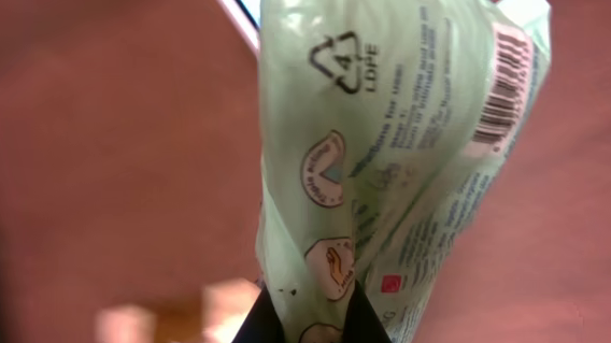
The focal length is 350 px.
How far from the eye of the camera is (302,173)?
62 mm

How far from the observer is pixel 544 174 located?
10.00 inches

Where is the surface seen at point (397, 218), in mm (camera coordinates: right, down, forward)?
(24, 12, 89)

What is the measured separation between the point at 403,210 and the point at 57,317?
42.3cm

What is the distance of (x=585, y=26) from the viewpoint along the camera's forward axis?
0.251 meters

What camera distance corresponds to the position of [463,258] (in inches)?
10.49

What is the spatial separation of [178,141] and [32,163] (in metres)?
0.183

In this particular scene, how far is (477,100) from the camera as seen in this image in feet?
0.276

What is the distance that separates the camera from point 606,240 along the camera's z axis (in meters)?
0.243

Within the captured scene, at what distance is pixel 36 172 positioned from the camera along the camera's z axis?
37.9cm

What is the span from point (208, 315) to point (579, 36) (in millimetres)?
377

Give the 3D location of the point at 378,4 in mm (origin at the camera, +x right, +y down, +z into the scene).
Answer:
(13, -30, 63)

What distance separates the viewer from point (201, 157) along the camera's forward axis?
1.075 feet

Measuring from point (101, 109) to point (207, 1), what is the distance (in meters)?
0.154

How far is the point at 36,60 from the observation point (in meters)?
0.385

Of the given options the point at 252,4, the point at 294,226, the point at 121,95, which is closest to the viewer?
the point at 294,226

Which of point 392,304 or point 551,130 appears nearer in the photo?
point 392,304

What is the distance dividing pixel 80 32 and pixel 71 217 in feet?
0.640

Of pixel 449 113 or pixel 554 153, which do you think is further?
pixel 554 153

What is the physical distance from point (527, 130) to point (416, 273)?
0.688 ft

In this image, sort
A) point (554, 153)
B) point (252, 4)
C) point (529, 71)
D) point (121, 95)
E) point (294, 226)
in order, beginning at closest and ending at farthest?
point (294, 226)
point (529, 71)
point (554, 153)
point (252, 4)
point (121, 95)

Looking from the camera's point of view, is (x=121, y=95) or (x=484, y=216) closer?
(x=484, y=216)

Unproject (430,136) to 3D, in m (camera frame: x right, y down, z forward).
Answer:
(0.029, -0.008, 0.079)
